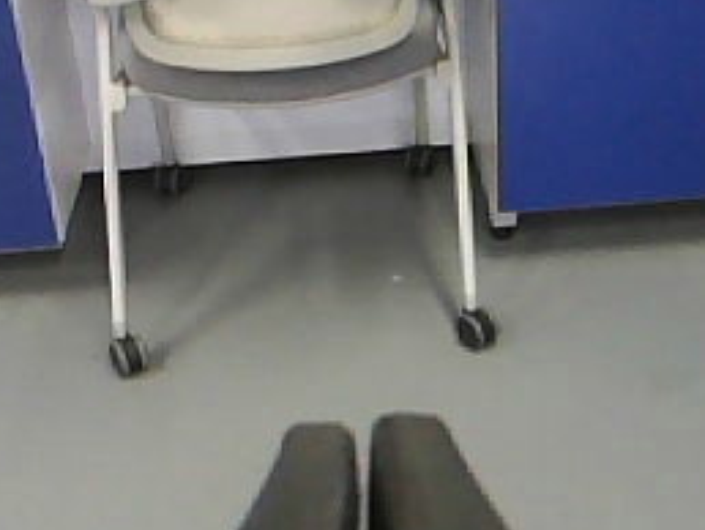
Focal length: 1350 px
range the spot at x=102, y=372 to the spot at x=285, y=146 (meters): 0.6
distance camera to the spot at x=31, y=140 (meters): 1.9
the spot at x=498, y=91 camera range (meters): 1.9
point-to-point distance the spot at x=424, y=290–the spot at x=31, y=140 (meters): 0.6
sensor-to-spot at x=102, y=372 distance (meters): 1.8
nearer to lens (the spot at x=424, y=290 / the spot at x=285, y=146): spot at x=424, y=290
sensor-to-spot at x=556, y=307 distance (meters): 1.9
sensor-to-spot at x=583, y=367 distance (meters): 1.8
